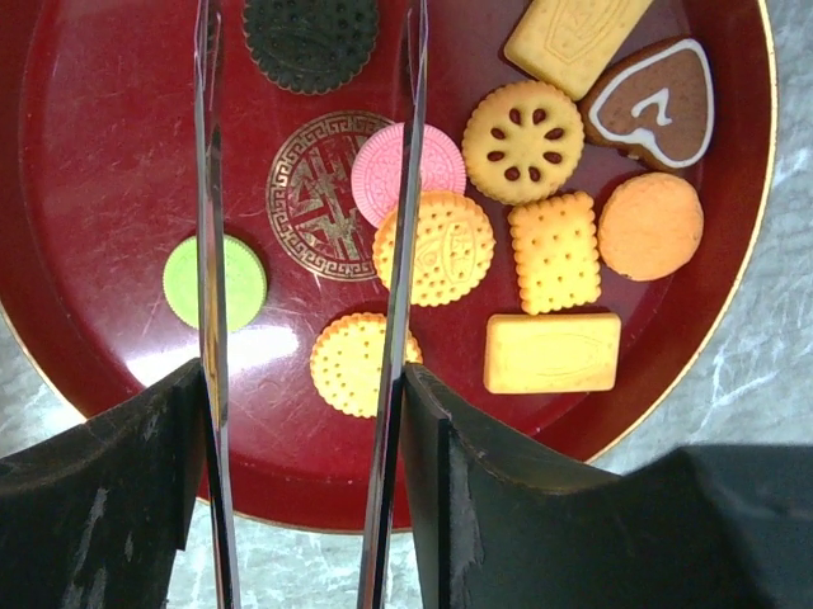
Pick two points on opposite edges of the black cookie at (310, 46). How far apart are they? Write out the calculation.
True size ≈ 4.7 cm
Edges: (248, 46), (374, 46)
Size in the image = 374 - 248 = 126 px
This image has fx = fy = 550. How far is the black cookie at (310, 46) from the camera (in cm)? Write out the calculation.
Distance = focal length × true size / size in the image = 550 × 4.7 / 126 = 20.5 cm
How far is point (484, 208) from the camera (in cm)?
22.7
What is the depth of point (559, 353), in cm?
23.6
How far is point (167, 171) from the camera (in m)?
0.229
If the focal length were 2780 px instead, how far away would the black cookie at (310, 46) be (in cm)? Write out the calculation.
Distance = focal length × true size / size in the image = 2780 × 4.7 / 126 = 103.7 cm
